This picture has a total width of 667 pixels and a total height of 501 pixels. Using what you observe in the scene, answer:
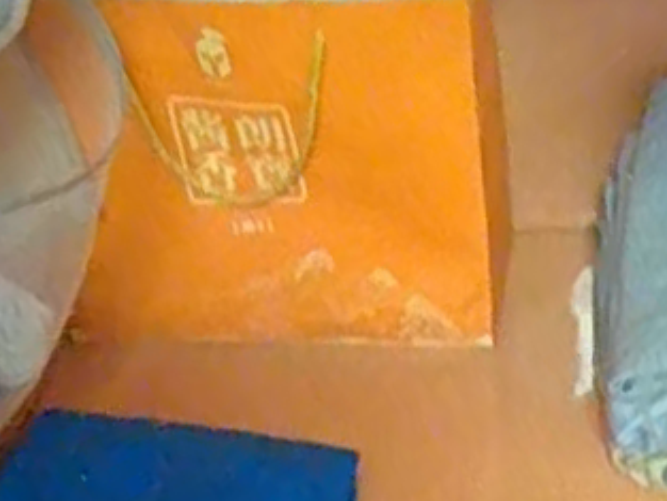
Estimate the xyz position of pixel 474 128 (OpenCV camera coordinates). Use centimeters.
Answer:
(9.2, -7.9, 82.8)

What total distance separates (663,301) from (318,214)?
24.9cm

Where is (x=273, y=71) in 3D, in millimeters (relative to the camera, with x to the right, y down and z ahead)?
(-38, -114, 812)

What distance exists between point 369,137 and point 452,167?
59 millimetres

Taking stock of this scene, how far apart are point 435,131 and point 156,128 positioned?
18.6 cm

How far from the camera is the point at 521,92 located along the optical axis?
99.4 cm

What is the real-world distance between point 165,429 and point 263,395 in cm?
8.1

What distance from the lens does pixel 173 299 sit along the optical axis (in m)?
0.944

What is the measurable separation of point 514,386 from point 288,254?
0.190 m

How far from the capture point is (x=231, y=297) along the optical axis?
3.094ft

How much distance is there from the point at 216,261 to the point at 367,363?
0.134m

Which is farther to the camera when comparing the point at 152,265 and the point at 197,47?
the point at 152,265

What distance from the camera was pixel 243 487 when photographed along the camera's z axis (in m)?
0.839

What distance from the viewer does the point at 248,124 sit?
0.848 metres

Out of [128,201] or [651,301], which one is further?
[128,201]

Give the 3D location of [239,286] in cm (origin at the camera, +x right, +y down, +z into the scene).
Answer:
(-6.7, 2.6, 93.9)

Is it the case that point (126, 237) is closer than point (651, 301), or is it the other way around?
point (651, 301)

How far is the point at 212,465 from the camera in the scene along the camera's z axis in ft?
2.848

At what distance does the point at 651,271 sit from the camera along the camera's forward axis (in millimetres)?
803

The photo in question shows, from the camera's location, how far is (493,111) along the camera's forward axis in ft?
2.703

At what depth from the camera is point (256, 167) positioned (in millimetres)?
874
